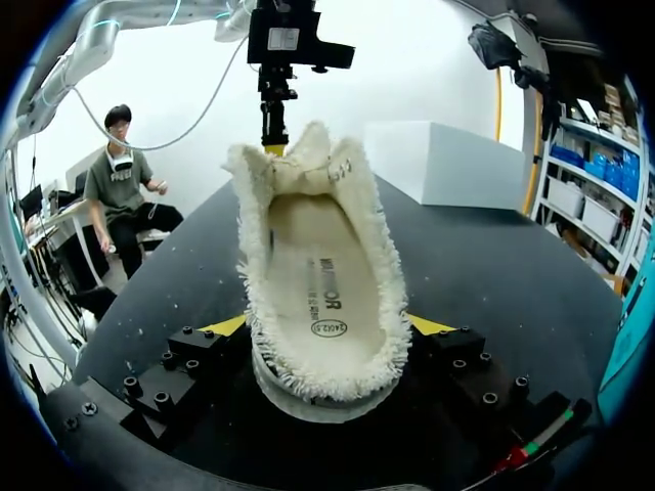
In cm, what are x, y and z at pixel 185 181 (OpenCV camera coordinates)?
(-110.7, -47.4, 136.3)

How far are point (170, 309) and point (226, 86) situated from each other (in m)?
1.597

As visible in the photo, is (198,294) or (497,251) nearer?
(198,294)

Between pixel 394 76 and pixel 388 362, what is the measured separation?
5.546 ft

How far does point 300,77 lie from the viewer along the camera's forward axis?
3.730ft

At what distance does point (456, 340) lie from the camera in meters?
0.069

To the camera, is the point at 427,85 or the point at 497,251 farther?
the point at 427,85

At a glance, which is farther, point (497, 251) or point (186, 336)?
point (497, 251)

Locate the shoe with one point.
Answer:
(316, 257)

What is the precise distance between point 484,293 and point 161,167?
1.955m

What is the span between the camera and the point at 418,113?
1.286 metres

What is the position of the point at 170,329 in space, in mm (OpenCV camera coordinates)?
(-109, 60, 111)

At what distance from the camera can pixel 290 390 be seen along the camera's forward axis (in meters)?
0.066

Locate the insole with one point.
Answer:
[322, 282]

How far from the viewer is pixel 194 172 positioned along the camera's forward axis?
1346 millimetres

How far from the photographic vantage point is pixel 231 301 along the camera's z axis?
143 mm

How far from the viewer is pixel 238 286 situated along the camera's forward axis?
157mm

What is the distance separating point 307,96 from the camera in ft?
3.975

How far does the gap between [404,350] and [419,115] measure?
168.4cm
